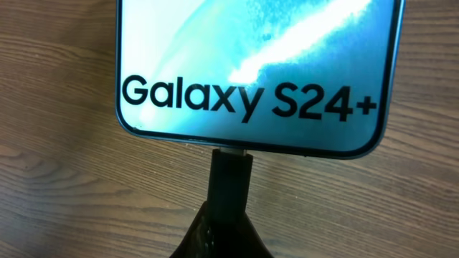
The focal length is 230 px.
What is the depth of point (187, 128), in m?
0.07
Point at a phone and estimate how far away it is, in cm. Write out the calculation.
Location: (252, 74)
Opposite edges: (116, 79), (392, 79)
Size in the image = 392 - 116 = 276 px
Physical size ≈ 7.4 cm
Distance = focal length × physical size / size in the image = 230 × 7.4 / 276 = 6.2 cm
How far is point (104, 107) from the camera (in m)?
0.30
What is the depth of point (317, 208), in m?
0.23
